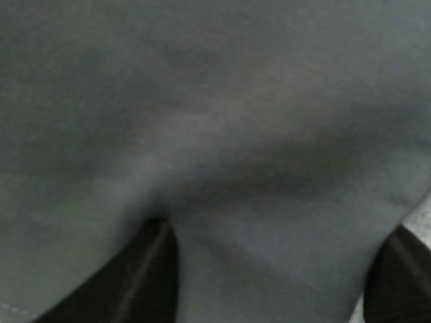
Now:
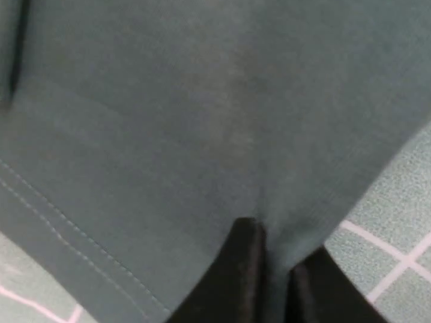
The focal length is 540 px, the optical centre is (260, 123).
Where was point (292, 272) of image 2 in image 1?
on the gripper
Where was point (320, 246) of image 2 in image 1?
on the gripper
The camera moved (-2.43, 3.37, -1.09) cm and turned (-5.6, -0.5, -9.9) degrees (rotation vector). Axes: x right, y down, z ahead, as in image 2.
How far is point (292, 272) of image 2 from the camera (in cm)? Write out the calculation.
Same point in image 1: it moves with the camera, so can't triangulate
Depth ≈ 9.2 cm
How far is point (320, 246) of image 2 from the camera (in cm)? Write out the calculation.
Same point in image 1: it moves with the camera, so can't triangulate
Depth ≈ 10.0 cm
